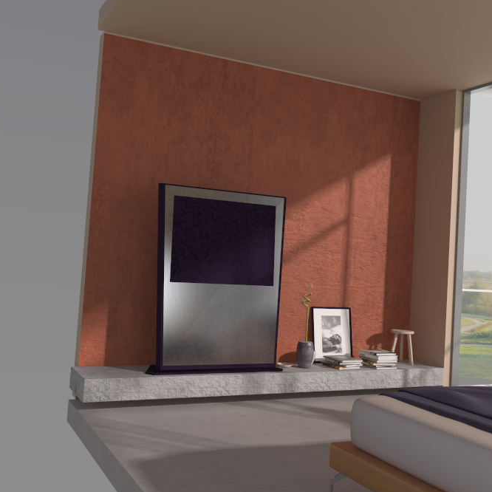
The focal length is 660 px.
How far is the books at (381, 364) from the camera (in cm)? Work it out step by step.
Opposite edges: (362, 362), (396, 364)
Real span ~ 33.9 cm
Span in the image = sqrt((396 - 362)**2 + (364 - 362)**2) = 34 px
Distance = focal length * real span / span in the image = 660 * 33.9 / 34 = 658.1 cm
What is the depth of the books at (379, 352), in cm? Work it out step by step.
Opposite edges: (359, 352), (395, 353)
Real span ~ 36.4 cm
Span in the image = sqrt((395 - 359)**2 + (353 - 352)**2) = 36 px
Distance = focal length * real span / span in the image = 660 * 36.4 / 36 = 667.3 cm
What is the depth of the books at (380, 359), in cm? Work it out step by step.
Opposite edges: (362, 359), (397, 358)
Real span ~ 35.7 cm
Span in the image = sqrt((397 - 362)**2 + (359 - 358)**2) = 35 px
Distance = focal length * real span / span in the image = 660 * 35.7 / 35 = 673.2 cm
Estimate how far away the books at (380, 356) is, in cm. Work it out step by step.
Opposite edges: (358, 354), (398, 356)
Real span ~ 39.1 cm
Span in the image = sqrt((398 - 358)**2 + (356 - 354)**2) = 40 px
Distance = focal length * real span / span in the image = 660 * 39.1 / 40 = 645.1 cm
